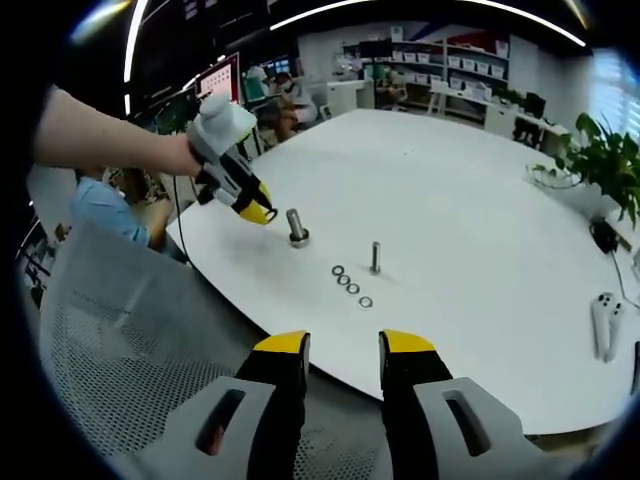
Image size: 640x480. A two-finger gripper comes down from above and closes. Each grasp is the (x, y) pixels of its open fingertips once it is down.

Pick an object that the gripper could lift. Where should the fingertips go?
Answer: [[280, 233], [311, 219]]

